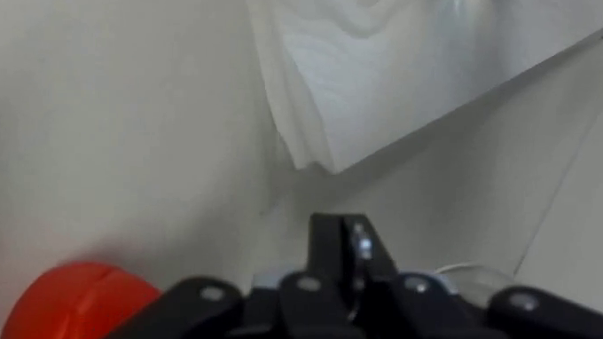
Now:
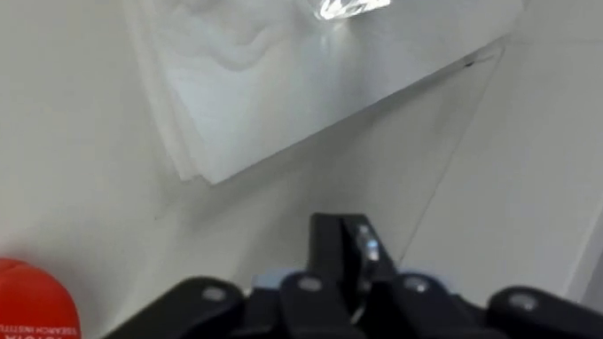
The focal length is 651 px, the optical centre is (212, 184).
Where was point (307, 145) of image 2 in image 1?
[429, 129]
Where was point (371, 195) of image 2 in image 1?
[495, 188]
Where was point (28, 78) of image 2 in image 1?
[123, 41]
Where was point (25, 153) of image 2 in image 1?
[116, 134]
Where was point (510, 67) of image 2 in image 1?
out of view
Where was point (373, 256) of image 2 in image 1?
on the gripper
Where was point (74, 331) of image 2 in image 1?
out of view
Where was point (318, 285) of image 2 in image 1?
on the gripper
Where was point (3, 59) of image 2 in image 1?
[94, 16]
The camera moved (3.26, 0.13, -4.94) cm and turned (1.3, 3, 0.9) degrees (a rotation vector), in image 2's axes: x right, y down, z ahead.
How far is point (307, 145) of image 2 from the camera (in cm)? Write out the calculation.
In image 1: (429, 129)
Lens distortion: small
With the camera's turn undone = (429, 129) rotated by (-1.3, -3, -0.9) degrees = (391, 142)
Shift in x = 391 - 307 = 84 px
Pixels from centre = 391 - 212 = 179 px
Depth = (focal length * move right - pixels from centre * move ahead) / shift = (651 * 3.26 - 179 * (-4.94)) / 84 = (2122.26 - (-884.26)) / 84 = 3006.52 / 84 = 35.8 cm
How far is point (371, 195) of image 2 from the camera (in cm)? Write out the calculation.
In image 1: (495, 188)
Lens distortion: small
With the camera's turn undone = (495, 188) rotated by (-1.3, -3, -0.9) degrees = (456, 198)
Shift in x = 456 - 371 = 85 px
Pixels from centre = 456 - 212 = 244 px
Depth = (focal length * move right - pixels from centre * move ahead) / shift = (651 * 3.26 - 244 * (-4.94)) / 85 = (2122.26 - (-1205.36)) / 85 = 3327.62 / 85 = 39.1 cm
